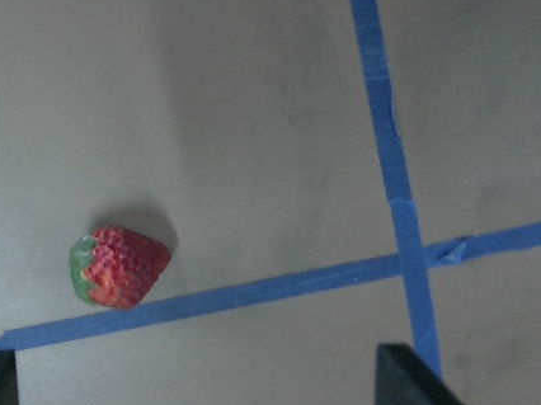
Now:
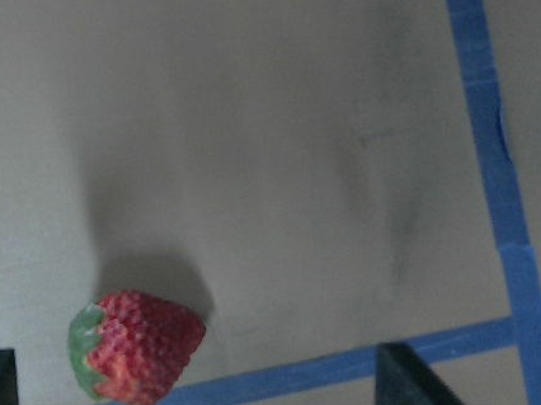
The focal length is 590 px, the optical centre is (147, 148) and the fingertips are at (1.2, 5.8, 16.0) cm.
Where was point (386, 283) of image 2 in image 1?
[305, 226]
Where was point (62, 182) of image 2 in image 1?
[66, 144]
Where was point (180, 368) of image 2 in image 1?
[152, 282]
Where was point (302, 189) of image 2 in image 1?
[244, 154]
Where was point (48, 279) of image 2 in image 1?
[54, 217]
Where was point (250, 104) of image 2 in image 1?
[206, 89]
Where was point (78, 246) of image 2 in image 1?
[77, 193]
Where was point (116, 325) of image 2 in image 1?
[105, 249]
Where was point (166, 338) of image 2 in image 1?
[142, 259]
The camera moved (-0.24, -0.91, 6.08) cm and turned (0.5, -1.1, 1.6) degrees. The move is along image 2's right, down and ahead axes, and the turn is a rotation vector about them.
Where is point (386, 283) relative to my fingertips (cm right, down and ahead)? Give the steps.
In image 1: (305, 226)
Lens distortion: small
With the camera's turn undone = (305, 226) rotated by (-0.5, 1.1, -1.6) degrees = (320, 227)
Shift in x = 320 - 386 = -66 px
Pixels from centre = 320 - 147 = 173 px
Depth = (focal length · move right - pixels from centre · move ahead) / shift = (590 · (-0.24) - 173 · 6.08) / (-66) = (-141.6 - 1051.84) / (-66) = -1193.44 / (-66) = 18.1 cm
Right of the camera = (x - centre x) · depth / focal length = (386 - 147) · 18.1 / 590 = 7.3 cm
Down from the camera = (y - centre y) · depth / focal length = (283 - 148) · 18.1 / 590 = 4.1 cm
Offset = (right, down, depth) - fingertips = (7.3, 4.1, 18.1) - (1.2, 5.8, 16.0) = (6.1, -1.7, 2.1) cm
Between the fingers? no
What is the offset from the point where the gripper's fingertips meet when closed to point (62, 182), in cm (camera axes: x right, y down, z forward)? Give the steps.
In image 1: (66, 144)
Lens distortion: small
With the camera's turn undone = (66, 144) rotated by (-0.5, 1.1, -1.6) degrees = (78, 151)
Shift in y = 151 - 182 = -31 px
Pixels from centre = 151 - 148 = 3 px
Depth = (focal length · move down - pixels from centre · move ahead) / shift = (590 · (-0.91) - 3 · 6.08) / (-31) = (-536.9 - 18.24) / (-31) = -555.14 / (-31) = 17.9 cm
Right of the camera = (x - centre x) · depth / focal length = (62 - 147) · 17.9 / 590 = -2.6 cm
Down from the camera = (y - centre y) · depth / focal length = (182 - 148) · 17.9 / 590 = 1.0 cm
Offset = (right, down, depth) - fingertips = (-2.6, 1.0, 17.9) - (1.2, 5.8, 16.0) = (-3.8, -4.8, 1.9) cm
Between the fingers? no
